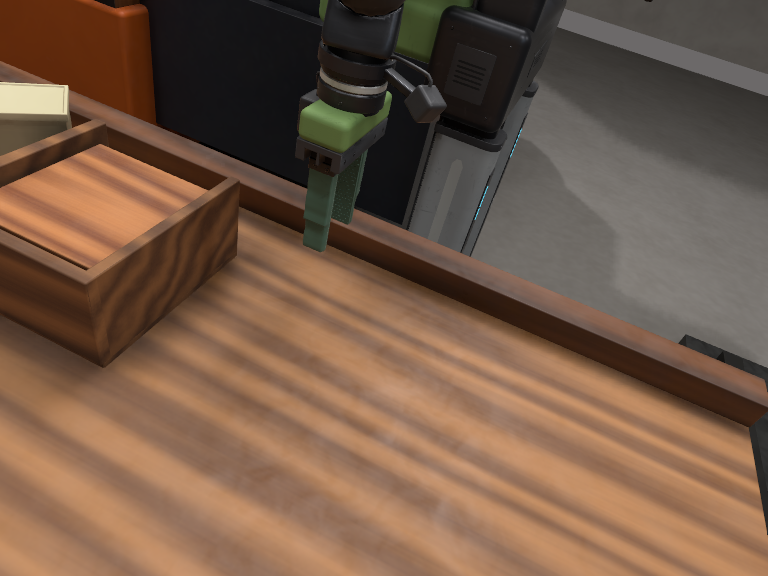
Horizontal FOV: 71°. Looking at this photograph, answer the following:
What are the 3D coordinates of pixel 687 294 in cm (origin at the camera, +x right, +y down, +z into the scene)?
(137.3, 2.9, 242.7)

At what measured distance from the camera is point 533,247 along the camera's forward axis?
2.454 metres

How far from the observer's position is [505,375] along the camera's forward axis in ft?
2.034

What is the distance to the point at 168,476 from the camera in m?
0.451

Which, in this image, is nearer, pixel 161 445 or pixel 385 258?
pixel 161 445

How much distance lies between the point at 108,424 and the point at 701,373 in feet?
2.094

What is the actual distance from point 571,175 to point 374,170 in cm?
188.0

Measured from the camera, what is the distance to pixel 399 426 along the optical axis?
53.7 cm

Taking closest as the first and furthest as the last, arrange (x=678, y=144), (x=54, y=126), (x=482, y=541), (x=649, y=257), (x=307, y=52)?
(x=482, y=541), (x=54, y=126), (x=307, y=52), (x=649, y=257), (x=678, y=144)

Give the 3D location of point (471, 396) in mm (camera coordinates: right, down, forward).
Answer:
(95, 118, 586)

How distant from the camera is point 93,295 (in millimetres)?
459

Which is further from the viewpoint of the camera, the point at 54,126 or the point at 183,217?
the point at 54,126

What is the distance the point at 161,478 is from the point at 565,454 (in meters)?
0.388

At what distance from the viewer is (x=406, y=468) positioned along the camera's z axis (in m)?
0.503

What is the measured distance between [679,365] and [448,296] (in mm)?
286

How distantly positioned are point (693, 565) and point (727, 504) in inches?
3.78

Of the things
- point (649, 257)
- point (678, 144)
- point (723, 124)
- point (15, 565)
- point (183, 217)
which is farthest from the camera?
point (723, 124)

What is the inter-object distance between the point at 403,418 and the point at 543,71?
186.04 inches

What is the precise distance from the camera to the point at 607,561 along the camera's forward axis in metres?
0.475

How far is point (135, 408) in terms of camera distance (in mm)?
491

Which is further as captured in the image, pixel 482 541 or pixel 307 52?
pixel 307 52

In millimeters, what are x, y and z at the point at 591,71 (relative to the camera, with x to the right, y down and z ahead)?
(1908, -1991, 4936)

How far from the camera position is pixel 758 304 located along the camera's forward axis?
2.490m
